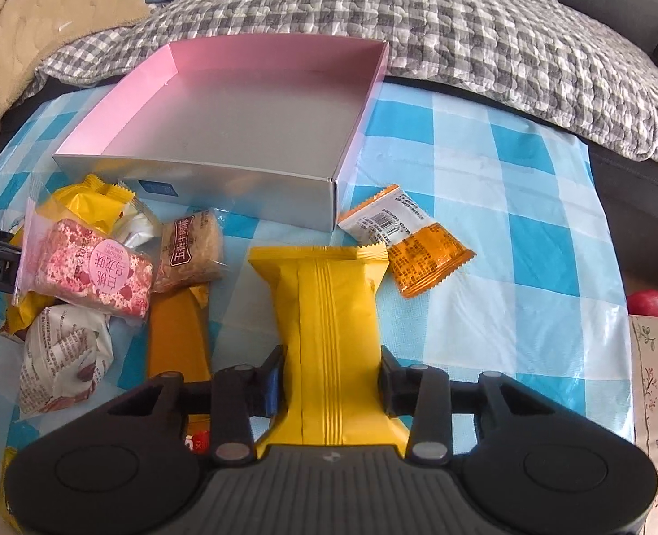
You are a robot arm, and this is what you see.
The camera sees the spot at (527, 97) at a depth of 0.262 m.
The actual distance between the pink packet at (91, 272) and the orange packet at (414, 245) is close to 0.179 m.
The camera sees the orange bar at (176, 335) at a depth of 0.158 m.
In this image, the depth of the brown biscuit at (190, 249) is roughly 0.177 m.
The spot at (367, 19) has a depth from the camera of 0.273 m.
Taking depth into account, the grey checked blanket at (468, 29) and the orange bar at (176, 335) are 0.369 m apart.
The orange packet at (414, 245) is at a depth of 0.183 m.
